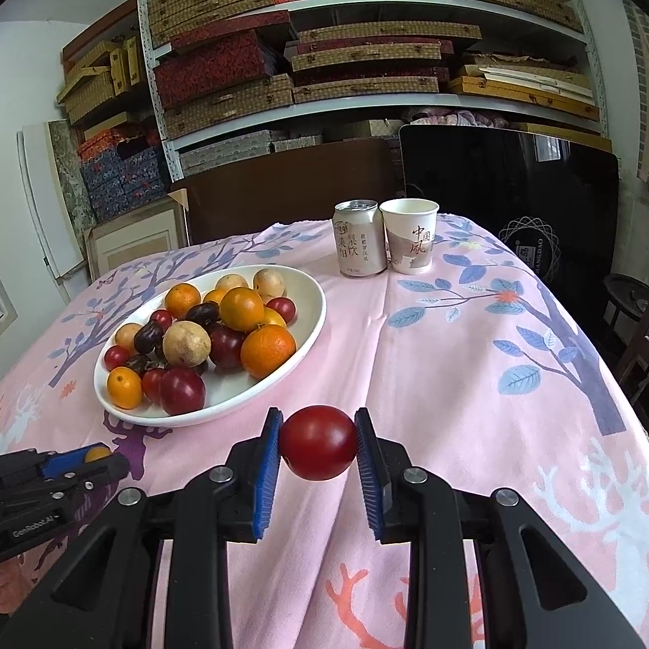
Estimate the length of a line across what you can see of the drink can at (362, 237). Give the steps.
Real size ≈ 6.1 cm
Endpoints: (335, 241), (384, 234)
Size in pixels = √((384 - 335)² + (241 - 234)²) = 49 px
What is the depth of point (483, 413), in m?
0.188
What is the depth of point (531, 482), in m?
0.142
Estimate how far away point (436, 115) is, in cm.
88.8
